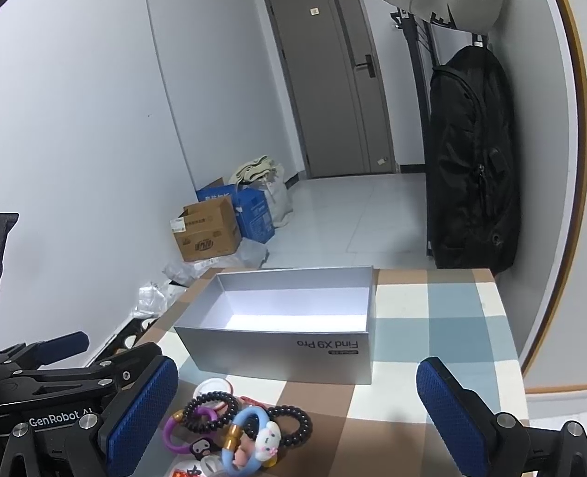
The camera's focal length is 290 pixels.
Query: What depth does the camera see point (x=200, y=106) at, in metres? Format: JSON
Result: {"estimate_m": 1.49}
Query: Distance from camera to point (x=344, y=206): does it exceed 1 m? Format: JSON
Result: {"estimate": true}
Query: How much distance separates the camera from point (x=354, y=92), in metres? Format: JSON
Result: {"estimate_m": 2.22}
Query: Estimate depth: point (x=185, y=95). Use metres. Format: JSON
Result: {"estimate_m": 1.36}
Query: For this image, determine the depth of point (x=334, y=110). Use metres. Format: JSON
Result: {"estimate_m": 2.36}
